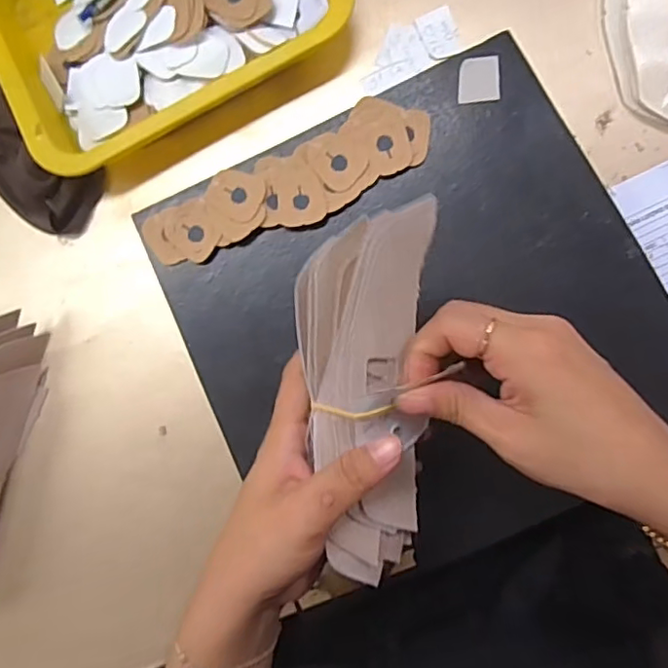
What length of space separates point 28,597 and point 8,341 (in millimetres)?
191

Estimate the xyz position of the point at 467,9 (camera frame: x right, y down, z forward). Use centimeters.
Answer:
(9.8, -24.1, 41.2)

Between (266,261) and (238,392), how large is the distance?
0.306ft

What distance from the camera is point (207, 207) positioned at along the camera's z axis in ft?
1.31

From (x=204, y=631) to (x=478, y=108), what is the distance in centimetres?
35.5

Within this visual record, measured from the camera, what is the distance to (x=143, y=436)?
0.43m

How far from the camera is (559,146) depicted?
38.6 cm

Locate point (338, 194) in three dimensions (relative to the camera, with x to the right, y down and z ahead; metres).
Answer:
(0.003, -0.098, 0.393)

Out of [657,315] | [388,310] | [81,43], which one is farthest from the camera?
[81,43]

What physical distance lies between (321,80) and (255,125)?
0.06 m

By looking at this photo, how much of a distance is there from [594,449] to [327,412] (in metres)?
0.12

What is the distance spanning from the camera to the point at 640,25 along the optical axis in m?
0.40

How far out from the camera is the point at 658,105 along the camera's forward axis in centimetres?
39.2

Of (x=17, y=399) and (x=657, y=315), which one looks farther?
(x=17, y=399)

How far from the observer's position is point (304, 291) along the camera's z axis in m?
0.28

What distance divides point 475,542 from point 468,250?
19.3 cm

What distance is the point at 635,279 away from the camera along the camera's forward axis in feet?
1.25

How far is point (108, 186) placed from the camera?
0.44 meters

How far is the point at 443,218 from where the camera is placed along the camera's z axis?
0.39 m

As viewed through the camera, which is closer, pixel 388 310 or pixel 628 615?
pixel 388 310

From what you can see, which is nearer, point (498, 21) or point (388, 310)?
point (388, 310)

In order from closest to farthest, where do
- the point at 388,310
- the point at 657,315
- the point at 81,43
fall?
the point at 388,310
the point at 657,315
the point at 81,43

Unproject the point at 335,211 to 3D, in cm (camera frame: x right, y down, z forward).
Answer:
(0.0, -8.5, 39.3)
